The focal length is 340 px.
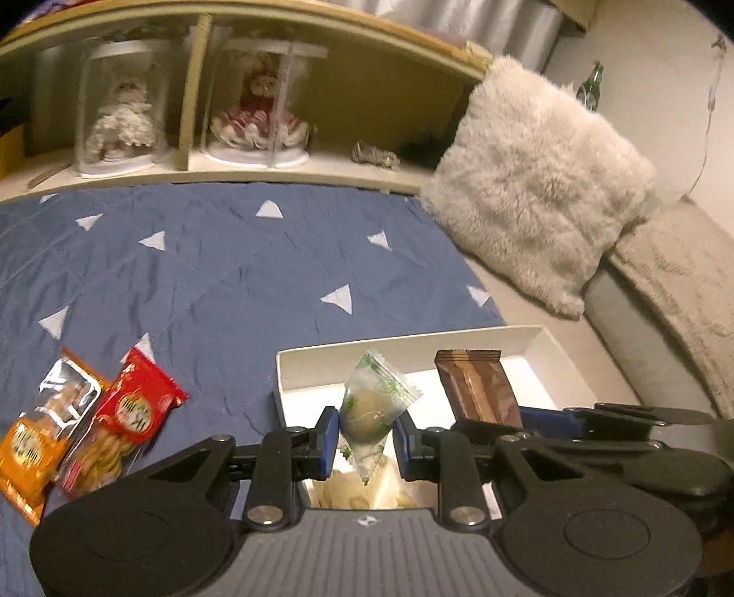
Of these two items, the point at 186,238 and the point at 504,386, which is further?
the point at 186,238

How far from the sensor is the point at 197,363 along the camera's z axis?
26.2 cm

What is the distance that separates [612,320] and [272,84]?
72.7 centimetres

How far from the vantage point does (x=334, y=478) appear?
0.668ft

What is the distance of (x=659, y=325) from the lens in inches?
17.06

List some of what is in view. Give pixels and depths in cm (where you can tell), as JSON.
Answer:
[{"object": "white box", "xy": [413, 342], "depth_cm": 30.6}, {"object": "red packet", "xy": [131, 409], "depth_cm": 19.2}, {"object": "fluffy cream pillow", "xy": [537, 193], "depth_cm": 44.1}, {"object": "orange-and-clear packet", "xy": [41, 434]}]

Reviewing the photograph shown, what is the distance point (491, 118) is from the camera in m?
0.446

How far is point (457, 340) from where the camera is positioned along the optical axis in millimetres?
329

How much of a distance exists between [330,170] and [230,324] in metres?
0.375

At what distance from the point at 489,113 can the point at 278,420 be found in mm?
538

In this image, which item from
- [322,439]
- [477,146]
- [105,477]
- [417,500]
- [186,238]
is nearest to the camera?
[322,439]

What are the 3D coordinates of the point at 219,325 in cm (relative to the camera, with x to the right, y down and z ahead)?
(-13.2, -0.9, 29.2)

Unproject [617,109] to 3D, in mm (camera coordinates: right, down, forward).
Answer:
(747, -667, 635)

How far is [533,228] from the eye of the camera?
1.518 ft

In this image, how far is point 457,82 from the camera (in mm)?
680

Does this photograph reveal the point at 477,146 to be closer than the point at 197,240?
No

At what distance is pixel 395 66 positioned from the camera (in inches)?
23.88

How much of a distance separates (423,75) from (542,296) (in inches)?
23.47
